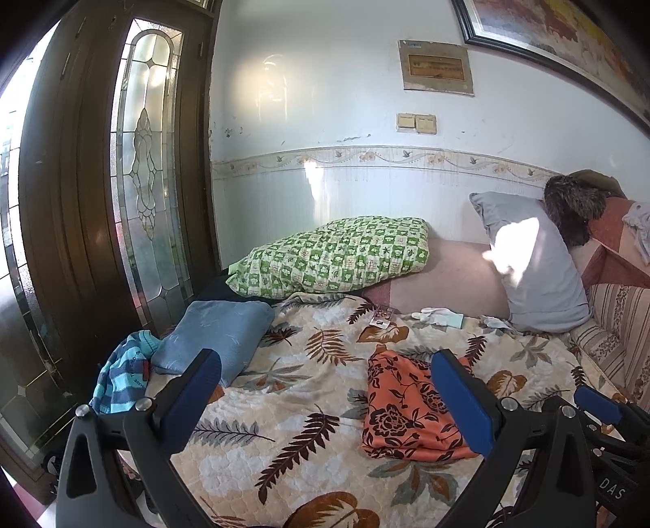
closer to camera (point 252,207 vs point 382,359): Point 382,359.
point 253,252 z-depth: 33.2 inches.
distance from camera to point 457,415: 3.1 inches.
